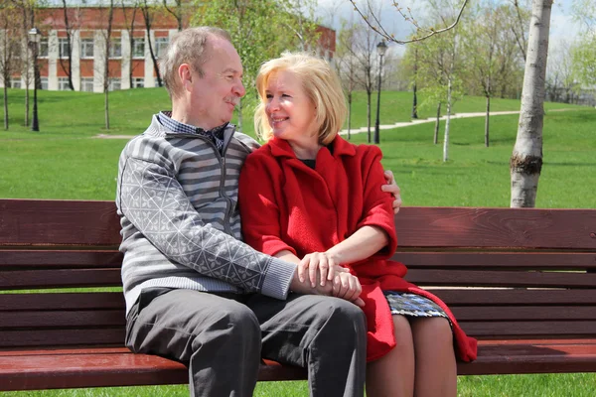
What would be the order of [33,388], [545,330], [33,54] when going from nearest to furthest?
[33,388] < [545,330] < [33,54]

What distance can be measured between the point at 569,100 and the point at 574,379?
73.4m

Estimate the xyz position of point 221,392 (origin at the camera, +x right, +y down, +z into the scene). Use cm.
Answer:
(-25, 63, 258)

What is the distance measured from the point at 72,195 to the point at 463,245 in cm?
1121

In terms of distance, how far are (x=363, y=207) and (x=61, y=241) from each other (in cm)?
134

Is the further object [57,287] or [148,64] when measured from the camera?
[148,64]

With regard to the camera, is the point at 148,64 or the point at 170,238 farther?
the point at 148,64

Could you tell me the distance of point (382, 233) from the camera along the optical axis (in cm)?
329

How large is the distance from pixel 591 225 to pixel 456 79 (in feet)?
86.6

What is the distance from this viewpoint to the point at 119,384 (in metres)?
2.79

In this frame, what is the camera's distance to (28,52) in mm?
38250

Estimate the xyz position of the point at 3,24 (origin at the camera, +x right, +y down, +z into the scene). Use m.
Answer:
(-14.44, -8.55, 39.06)

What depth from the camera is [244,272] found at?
2.96 metres

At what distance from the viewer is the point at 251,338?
267 centimetres

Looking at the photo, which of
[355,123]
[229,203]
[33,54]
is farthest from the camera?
[355,123]

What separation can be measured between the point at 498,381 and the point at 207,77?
244 centimetres

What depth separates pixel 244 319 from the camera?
8.73 ft

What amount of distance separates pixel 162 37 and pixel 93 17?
21.0 ft

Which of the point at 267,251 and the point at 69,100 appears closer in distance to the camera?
the point at 267,251

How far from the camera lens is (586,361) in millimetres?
3217

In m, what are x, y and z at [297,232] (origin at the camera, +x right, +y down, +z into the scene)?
(0.00, 0.14, 3.22)

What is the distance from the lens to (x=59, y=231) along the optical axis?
3525 millimetres

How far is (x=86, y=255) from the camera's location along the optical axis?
3566mm
